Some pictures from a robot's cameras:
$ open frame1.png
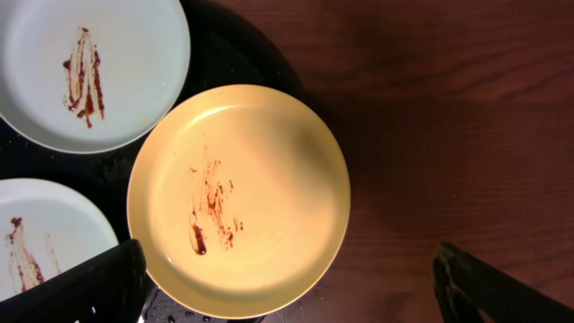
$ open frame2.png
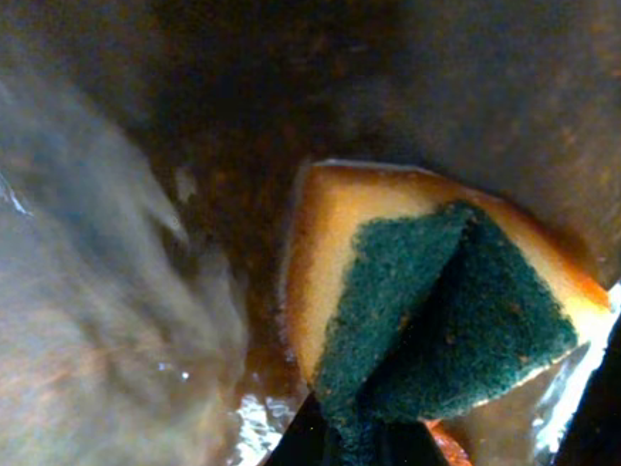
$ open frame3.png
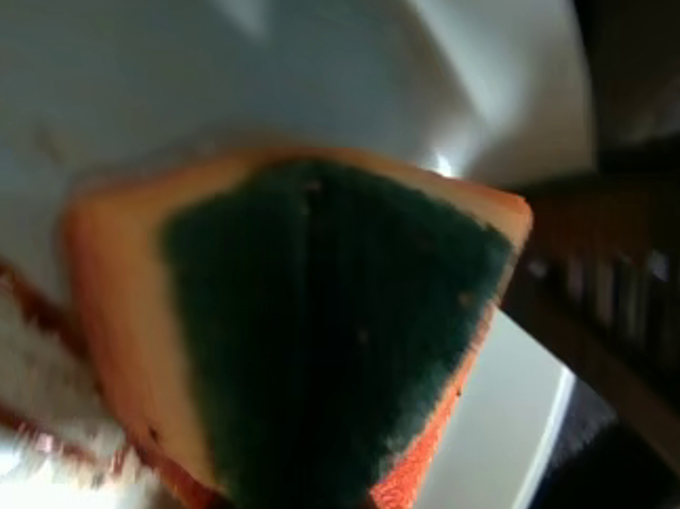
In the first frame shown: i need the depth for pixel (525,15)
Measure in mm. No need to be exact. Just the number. 297
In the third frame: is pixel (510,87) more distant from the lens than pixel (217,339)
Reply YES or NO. YES
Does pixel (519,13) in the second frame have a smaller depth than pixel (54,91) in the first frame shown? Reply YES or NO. YES
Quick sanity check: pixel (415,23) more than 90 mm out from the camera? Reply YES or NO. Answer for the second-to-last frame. NO
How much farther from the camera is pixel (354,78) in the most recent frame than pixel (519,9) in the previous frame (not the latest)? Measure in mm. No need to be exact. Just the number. 27
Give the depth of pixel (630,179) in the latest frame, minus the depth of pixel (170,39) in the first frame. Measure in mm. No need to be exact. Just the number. -183
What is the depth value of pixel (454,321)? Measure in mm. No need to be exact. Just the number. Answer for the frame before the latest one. 71
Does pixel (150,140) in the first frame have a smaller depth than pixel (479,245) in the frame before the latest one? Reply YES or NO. NO
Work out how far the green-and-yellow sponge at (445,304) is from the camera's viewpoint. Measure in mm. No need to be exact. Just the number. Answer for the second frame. 72
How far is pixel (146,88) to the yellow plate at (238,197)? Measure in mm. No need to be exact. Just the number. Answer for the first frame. 136
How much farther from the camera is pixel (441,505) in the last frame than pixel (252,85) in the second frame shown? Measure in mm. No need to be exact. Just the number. 65
